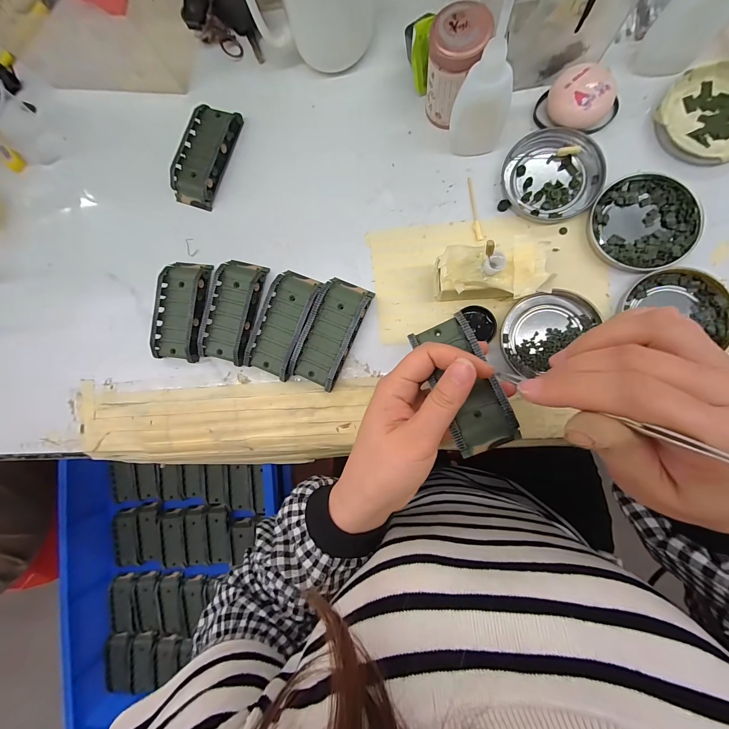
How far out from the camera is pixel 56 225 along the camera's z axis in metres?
0.396

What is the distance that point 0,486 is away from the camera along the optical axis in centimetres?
56.9

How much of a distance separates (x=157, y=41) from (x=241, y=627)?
519mm

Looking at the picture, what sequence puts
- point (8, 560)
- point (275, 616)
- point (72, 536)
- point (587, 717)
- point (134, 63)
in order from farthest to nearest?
point (8, 560) → point (72, 536) → point (134, 63) → point (275, 616) → point (587, 717)

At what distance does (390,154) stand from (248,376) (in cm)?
25.2

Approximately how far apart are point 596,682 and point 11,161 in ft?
2.185

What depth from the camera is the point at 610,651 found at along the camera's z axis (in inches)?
5.93

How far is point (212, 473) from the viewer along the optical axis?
21.11 inches

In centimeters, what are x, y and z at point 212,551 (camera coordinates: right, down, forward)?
(-26.0, 32.0, 52.8)

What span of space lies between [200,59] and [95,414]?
0.391m

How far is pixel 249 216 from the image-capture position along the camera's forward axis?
0.311 meters

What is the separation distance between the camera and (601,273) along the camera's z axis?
0.853 ft

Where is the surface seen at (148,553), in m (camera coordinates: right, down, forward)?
(-0.383, 0.337, 0.550)

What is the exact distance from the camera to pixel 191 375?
1.018 feet

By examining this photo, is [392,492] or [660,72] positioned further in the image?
[660,72]

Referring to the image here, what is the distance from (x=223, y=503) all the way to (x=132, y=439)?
0.895 ft

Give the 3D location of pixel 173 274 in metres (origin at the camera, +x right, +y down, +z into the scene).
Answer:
(-0.189, -0.089, 0.306)

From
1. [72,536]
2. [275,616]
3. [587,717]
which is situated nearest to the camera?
[587,717]

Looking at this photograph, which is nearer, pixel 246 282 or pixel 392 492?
pixel 392 492

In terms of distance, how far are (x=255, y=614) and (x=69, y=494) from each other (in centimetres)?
47.4

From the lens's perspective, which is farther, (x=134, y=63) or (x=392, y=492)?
(x=134, y=63)

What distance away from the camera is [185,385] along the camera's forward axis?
311 mm

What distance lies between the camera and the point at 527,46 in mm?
251
